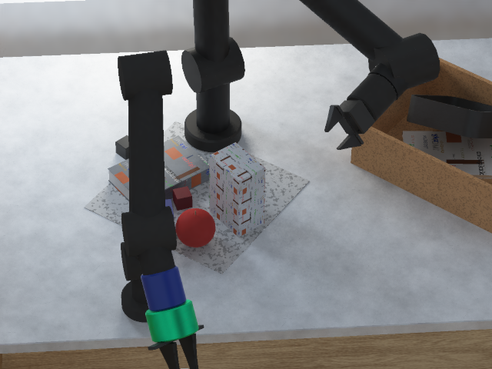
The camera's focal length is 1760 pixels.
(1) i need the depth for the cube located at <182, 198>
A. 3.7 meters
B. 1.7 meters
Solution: A.
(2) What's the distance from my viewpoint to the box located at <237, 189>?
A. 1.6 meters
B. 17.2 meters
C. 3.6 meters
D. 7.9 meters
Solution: C.
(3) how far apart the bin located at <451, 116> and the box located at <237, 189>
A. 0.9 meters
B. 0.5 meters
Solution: B.
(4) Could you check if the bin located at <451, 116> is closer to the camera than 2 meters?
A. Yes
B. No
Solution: B.
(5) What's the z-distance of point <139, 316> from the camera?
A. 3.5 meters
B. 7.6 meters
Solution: A.
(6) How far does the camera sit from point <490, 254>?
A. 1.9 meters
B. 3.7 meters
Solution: B.
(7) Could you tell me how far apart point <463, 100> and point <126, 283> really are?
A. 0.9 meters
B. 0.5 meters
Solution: A.
